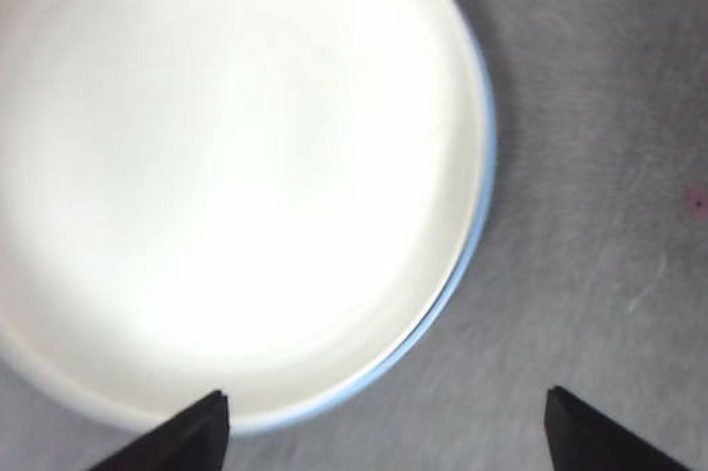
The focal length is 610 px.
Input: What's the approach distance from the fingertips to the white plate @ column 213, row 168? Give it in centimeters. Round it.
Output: 15
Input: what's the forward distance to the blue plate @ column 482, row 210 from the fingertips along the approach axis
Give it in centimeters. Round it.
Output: 11
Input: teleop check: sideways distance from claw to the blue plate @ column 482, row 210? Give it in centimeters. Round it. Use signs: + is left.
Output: -3
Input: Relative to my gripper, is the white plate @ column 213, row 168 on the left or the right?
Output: left
